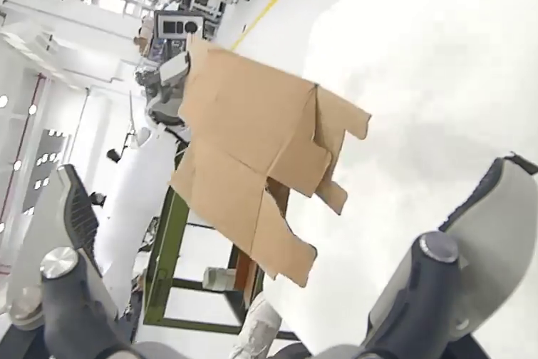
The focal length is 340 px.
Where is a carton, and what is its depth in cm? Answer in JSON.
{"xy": [252, 145], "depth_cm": 27.3}
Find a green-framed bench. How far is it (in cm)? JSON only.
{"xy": [188, 280], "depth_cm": 117.3}
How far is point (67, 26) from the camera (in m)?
4.68
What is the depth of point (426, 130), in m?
0.38
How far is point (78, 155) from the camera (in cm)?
564.8
